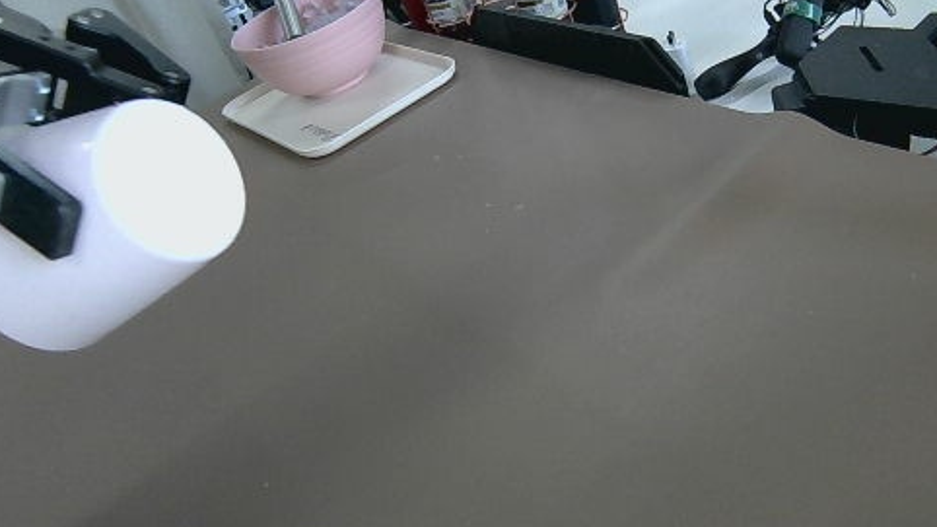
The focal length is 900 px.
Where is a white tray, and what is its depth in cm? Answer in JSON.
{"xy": [313, 127], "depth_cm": 107.3}
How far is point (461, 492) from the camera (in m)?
0.542
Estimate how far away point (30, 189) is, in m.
0.291
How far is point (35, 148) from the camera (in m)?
0.306
